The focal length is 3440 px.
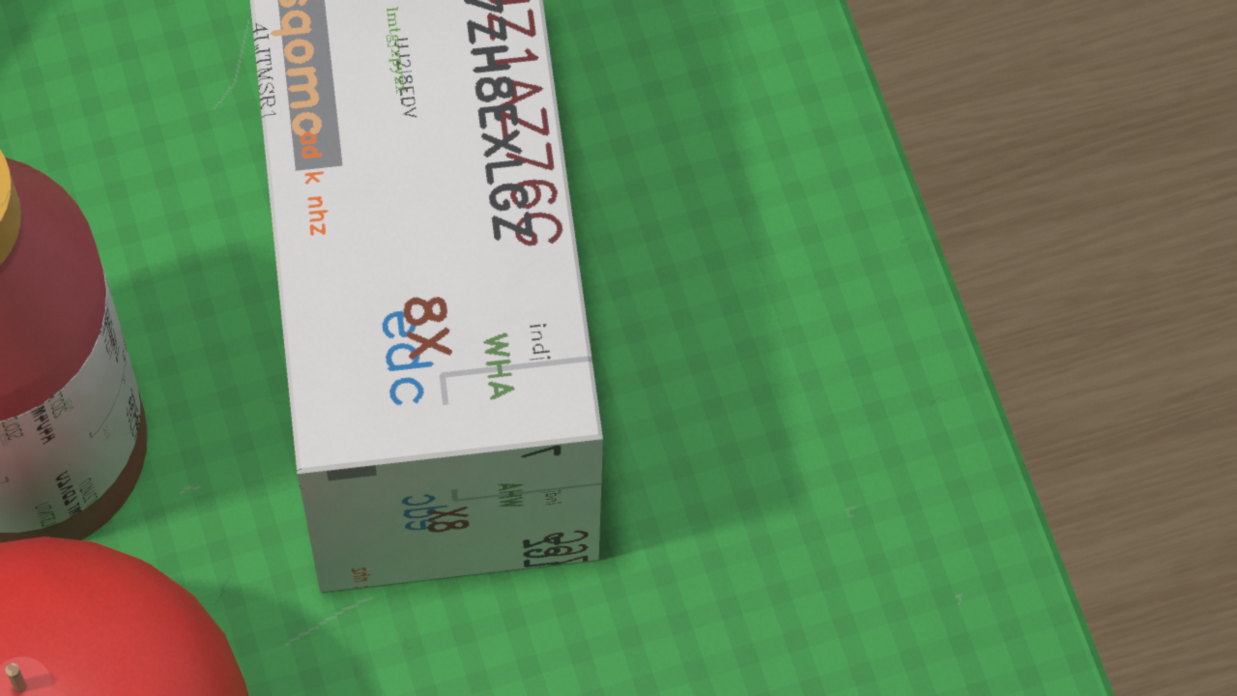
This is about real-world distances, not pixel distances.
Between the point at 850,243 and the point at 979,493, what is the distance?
0.212 ft

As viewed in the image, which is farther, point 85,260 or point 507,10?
point 507,10

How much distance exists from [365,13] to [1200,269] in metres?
1.086

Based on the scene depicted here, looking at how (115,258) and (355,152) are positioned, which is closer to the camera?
(355,152)

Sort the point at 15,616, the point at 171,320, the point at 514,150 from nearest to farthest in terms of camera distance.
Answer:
the point at 15,616, the point at 514,150, the point at 171,320

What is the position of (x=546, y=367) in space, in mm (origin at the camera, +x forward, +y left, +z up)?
(673, 14, -4)

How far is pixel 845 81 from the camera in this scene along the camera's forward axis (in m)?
0.779

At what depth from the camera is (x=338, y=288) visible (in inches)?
26.73

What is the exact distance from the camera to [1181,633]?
1656 millimetres

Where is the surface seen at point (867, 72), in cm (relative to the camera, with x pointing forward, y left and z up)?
(78.0, -5.6, 6.2)

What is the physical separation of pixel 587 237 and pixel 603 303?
0.016m

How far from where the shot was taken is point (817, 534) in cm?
73.6

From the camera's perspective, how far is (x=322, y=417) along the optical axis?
668 millimetres

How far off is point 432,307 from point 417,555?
0.063m

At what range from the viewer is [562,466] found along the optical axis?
2.228ft

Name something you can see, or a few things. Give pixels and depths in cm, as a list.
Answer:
- box (428, 288): 67.9 cm

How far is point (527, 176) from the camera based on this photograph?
689 millimetres

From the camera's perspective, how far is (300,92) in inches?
27.40
